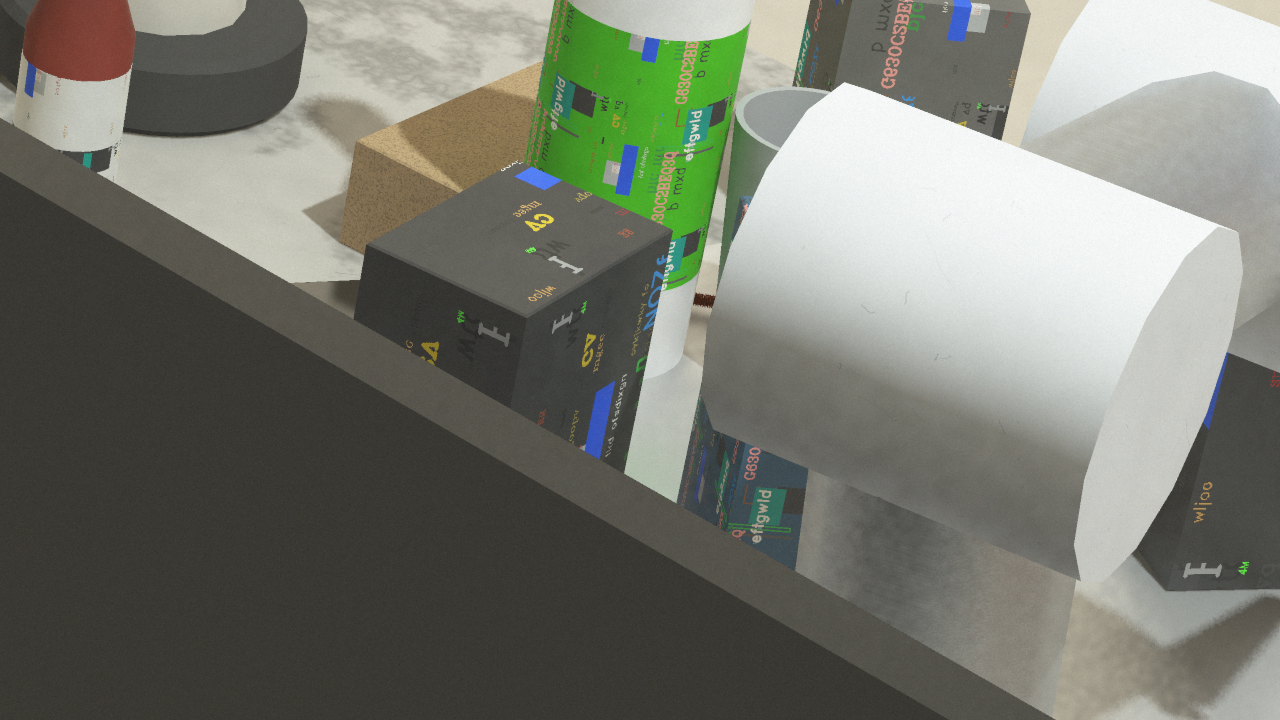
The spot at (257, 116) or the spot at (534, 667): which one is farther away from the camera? spot at (257, 116)
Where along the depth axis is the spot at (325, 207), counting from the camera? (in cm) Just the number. 218
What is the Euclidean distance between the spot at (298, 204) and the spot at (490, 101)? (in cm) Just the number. 9
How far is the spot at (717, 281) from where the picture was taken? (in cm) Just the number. 218
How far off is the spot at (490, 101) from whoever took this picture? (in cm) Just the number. 218
